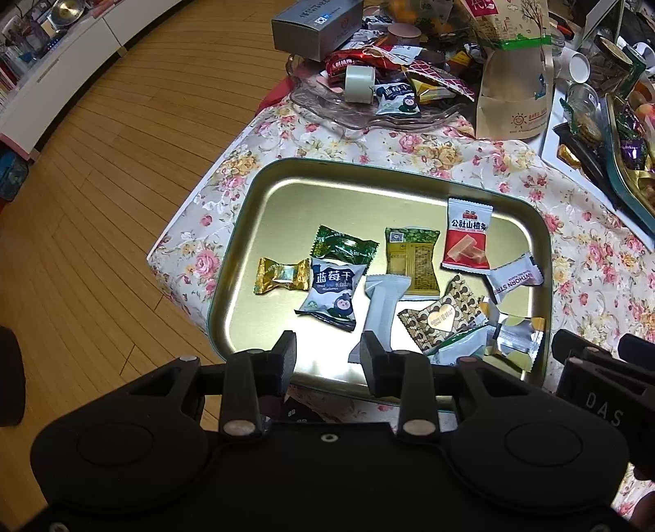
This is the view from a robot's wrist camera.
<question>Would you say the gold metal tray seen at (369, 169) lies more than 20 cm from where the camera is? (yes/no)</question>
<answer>Yes</answer>
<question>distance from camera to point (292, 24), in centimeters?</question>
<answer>About 29.3 cm</answer>
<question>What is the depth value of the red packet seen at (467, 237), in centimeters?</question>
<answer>About 27.4 cm</answer>
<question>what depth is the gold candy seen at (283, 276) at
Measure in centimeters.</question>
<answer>About 27.0 cm</answer>
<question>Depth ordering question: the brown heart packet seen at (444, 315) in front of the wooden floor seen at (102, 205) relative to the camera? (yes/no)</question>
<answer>Yes</answer>
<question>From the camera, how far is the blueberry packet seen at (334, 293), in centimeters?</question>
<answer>About 25.2 cm</answer>
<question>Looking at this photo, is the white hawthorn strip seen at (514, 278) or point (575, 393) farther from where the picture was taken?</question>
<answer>The white hawthorn strip seen at (514, 278)</answer>
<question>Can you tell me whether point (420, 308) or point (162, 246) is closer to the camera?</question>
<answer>Point (420, 308)</answer>
